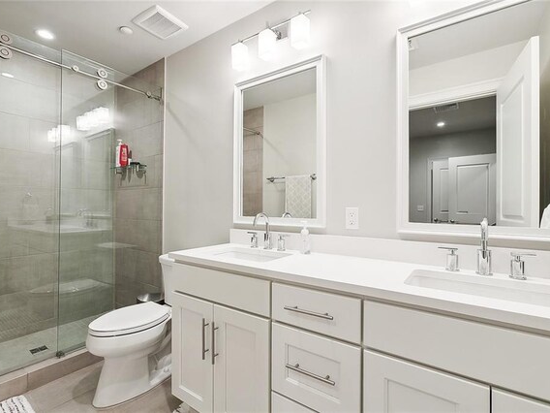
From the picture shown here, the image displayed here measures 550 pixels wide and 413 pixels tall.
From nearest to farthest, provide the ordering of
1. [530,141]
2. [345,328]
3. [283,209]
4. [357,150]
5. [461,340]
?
1. [461,340]
2. [345,328]
3. [530,141]
4. [357,150]
5. [283,209]

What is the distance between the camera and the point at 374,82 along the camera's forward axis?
1.44m

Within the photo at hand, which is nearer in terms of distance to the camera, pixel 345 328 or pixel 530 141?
pixel 345 328

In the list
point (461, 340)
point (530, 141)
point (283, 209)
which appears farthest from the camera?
point (283, 209)

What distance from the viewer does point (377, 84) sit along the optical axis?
1434 mm

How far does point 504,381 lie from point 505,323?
146 mm

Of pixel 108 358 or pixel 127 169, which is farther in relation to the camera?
pixel 127 169

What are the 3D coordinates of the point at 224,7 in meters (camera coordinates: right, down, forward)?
(-0.34, -1.31, 1.82)

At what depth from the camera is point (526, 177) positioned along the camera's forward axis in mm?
1141

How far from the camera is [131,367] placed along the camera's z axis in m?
1.65

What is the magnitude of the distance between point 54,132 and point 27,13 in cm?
78

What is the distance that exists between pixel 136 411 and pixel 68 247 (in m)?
1.33

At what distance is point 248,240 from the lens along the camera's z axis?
1867 millimetres

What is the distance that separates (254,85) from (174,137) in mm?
919

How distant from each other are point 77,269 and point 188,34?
2042 millimetres

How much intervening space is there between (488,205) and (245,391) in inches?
51.3

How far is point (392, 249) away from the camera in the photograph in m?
1.36

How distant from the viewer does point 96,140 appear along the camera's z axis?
7.50ft

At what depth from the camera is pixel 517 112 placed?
115cm

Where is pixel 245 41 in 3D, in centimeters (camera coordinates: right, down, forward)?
(-20, -113, 190)

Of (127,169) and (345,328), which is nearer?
(345,328)

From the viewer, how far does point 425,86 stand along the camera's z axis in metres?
1.34

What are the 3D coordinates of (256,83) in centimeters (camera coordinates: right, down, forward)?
(-13, -82, 187)
